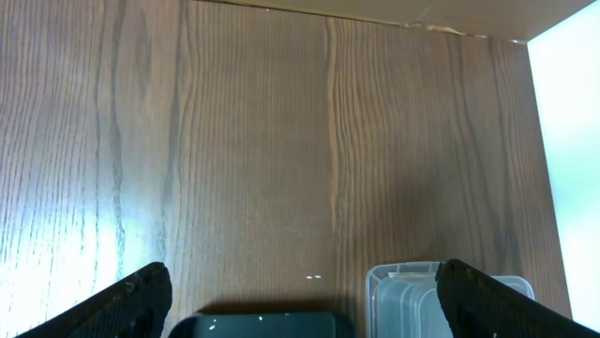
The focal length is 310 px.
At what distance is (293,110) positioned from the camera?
0.394m

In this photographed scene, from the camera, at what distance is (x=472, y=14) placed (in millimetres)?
436

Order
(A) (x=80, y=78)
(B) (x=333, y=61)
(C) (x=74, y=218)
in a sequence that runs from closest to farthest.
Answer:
(C) (x=74, y=218)
(A) (x=80, y=78)
(B) (x=333, y=61)

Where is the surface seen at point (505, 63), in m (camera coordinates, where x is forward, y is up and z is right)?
(0.485, 0.171, 0.328)

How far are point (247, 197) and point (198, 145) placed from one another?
86 millimetres

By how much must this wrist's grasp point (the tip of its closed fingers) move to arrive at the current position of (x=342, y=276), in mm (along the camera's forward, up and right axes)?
(273, -95, 50)

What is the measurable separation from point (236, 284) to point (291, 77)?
0.868ft

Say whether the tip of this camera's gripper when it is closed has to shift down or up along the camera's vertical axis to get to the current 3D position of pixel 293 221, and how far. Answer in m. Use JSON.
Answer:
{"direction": "down", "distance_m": 0.028}

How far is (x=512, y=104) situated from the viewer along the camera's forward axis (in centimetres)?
47.3

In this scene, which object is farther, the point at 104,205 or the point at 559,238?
the point at 559,238

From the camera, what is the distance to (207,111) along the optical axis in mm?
370

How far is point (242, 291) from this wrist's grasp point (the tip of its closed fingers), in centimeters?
27.5

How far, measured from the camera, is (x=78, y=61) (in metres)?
0.348

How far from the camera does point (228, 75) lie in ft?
1.258

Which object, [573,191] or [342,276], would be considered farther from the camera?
[573,191]

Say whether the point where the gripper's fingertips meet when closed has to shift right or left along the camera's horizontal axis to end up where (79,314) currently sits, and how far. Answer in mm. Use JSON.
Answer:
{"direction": "left", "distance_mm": 45}

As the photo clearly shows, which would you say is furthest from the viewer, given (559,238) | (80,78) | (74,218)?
(559,238)

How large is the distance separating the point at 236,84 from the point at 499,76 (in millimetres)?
407

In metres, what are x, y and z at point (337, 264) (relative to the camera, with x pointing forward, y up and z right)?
(0.370, -0.115, 0.043)

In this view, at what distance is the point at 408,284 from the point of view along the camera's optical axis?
0.335 metres

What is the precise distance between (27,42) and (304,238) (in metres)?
0.385

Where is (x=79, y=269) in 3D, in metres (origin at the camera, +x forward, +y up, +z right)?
(0.311, -0.103, -0.230)

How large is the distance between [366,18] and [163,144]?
1.077 ft

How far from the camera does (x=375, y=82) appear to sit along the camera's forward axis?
42.8 centimetres

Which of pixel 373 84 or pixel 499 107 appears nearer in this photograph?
pixel 373 84

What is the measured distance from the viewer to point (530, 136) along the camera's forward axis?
0.469 metres

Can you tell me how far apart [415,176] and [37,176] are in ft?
1.461
